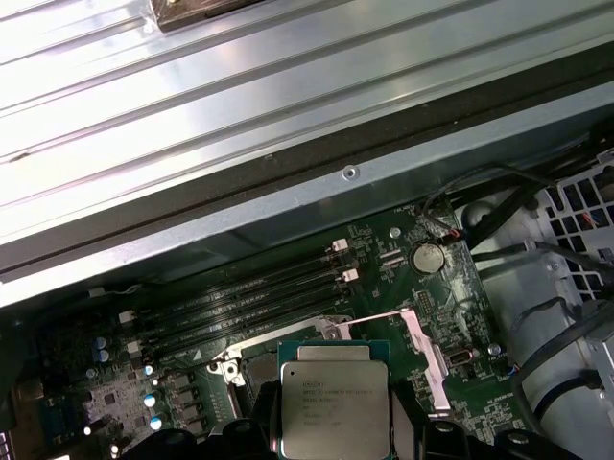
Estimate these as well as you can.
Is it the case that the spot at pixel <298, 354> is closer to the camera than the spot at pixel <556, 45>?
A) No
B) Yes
B)
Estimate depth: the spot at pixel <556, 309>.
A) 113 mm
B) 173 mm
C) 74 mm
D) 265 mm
D)
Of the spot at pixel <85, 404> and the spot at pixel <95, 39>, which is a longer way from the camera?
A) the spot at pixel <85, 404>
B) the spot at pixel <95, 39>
B)
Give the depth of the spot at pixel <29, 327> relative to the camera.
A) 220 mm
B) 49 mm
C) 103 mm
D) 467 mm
A)
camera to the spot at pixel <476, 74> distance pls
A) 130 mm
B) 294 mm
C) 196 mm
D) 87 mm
B)
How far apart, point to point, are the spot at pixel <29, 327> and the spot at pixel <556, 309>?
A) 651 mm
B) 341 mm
B)
